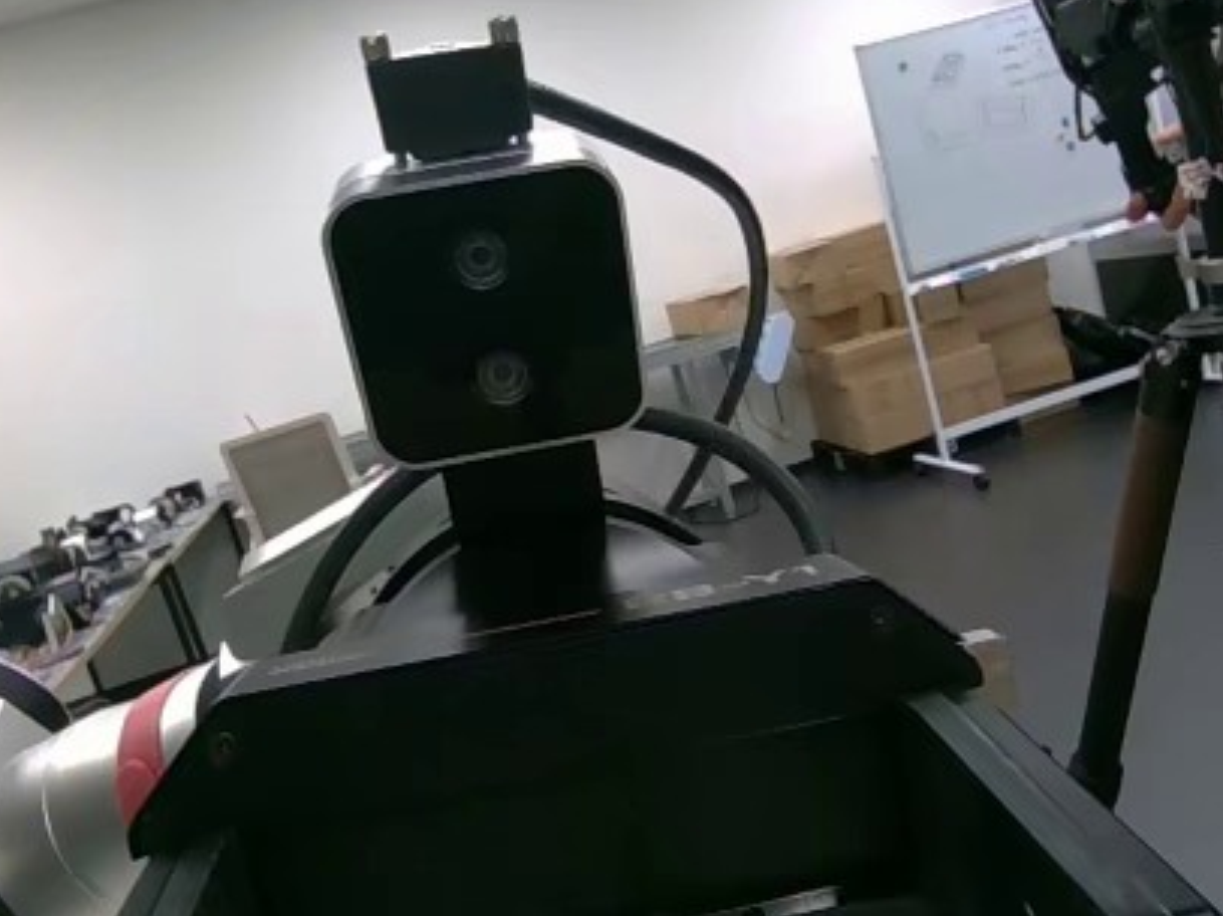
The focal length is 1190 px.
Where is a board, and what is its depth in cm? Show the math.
Location: (977, 137)
Opposite edges: (959, 23), (1020, 246)
Size in the image = √((1020 - 959)² + (246 - 23)²) = 231 px
Actual size ≈ 83.1 cm
Distance = focal length · actual size / size in the image = 1190 · 83.1 / 231 = 428.1 cm
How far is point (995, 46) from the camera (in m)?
4.262
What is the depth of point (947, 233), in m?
4.314
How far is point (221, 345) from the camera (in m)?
4.643
